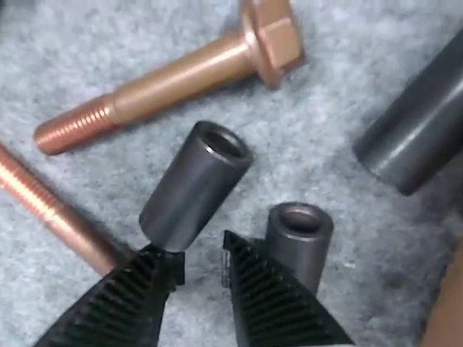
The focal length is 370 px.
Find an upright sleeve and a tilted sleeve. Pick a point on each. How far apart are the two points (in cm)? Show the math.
Upright sleeve: at (298, 235), depth ≈ 9.8 cm
Tilted sleeve: at (196, 186), depth ≈ 9.3 cm
Gap in the image plane ≈ 2.9 cm
Depth gap = 9.8 − 9.3 = 0.5 cm
Distance = √(gap in the image plane² + depth gap²) = √(2.9² + 0.5²) = 2.9 cm
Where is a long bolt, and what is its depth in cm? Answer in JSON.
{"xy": [170, 87], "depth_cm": 8.7}
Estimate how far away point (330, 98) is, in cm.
9.4
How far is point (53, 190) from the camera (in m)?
0.121
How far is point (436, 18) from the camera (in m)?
0.082
